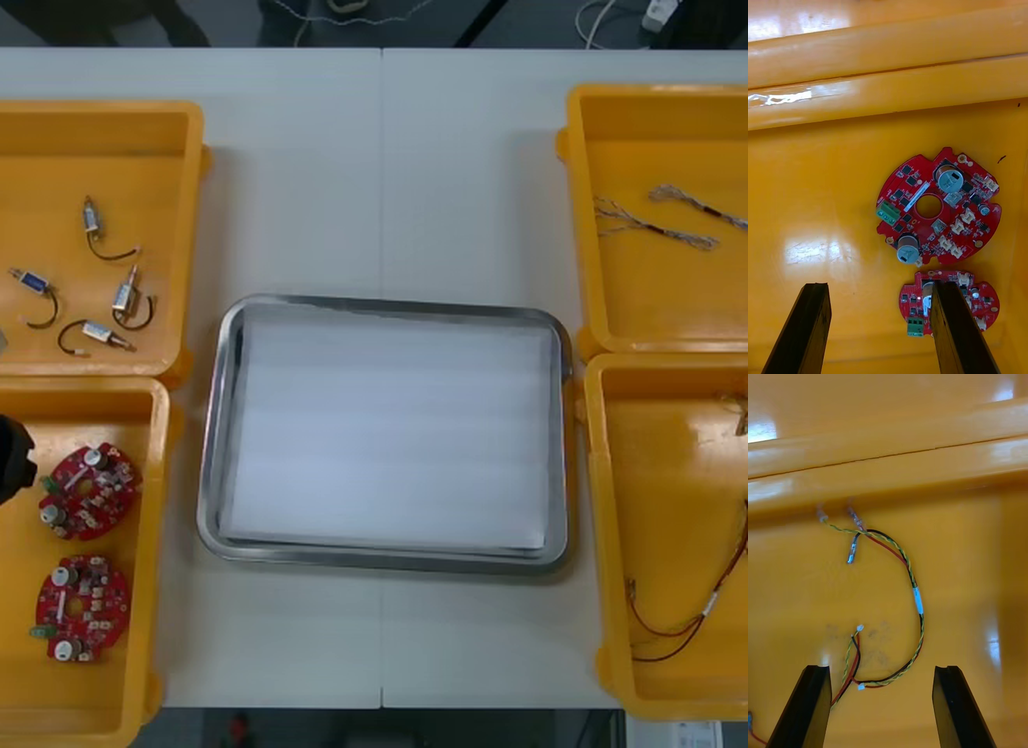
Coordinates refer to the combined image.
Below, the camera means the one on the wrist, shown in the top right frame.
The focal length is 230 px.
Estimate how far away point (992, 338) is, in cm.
24.3
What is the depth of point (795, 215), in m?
0.184
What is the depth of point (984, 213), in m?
0.166
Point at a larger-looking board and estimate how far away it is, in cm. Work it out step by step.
Position in the image: (937, 207)
Endpoints: (890, 245), (986, 172)
Apparent size = √((986 − 890)² + (245 − 172)²) = 121 px
Physical size ≈ 9.2 cm
Depth = focal length × physical size / apparent size = 230 × 9.2 / 121 = 17.5 cm
